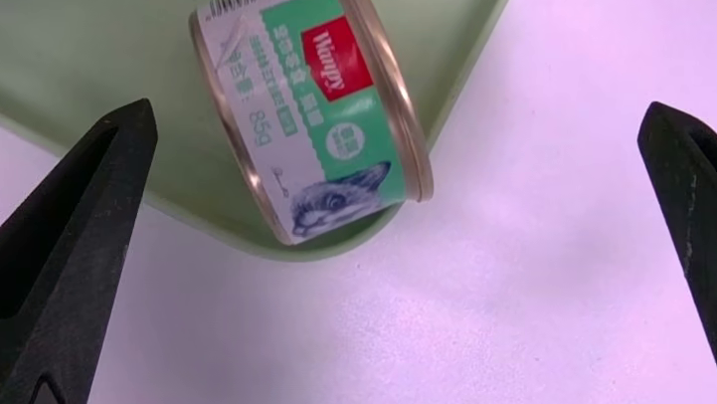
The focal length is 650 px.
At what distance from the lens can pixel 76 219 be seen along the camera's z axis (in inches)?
3.65

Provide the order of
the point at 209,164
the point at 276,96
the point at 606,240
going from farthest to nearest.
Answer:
the point at 606,240 > the point at 209,164 > the point at 276,96

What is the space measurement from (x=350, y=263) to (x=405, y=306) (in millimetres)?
22

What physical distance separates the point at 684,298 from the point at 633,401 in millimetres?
38

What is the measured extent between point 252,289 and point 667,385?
140 mm

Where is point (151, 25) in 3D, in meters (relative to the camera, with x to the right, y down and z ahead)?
(-0.061, -0.052, 0.186)

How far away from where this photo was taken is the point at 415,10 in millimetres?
200

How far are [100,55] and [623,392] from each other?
195 millimetres

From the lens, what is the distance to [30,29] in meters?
0.181

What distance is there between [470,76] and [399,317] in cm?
7.9

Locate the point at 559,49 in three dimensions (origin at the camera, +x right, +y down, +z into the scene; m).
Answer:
(0.065, -0.050, 0.209)

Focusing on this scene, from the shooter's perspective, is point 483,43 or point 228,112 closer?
point 228,112

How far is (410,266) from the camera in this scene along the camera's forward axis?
0.669 feet

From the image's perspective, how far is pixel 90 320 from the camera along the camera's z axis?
0.315 feet

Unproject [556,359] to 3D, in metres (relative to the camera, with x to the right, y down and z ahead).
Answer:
(0.063, 0.050, 0.213)

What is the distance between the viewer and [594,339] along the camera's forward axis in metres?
0.215

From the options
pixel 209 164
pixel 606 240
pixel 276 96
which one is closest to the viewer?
pixel 276 96

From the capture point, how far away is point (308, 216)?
0.481ft

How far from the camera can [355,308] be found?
20.1 centimetres

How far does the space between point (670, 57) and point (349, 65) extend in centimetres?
13.9

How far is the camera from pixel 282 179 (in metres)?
0.139

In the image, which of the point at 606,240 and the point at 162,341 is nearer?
the point at 162,341

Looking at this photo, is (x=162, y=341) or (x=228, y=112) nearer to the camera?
(x=228, y=112)
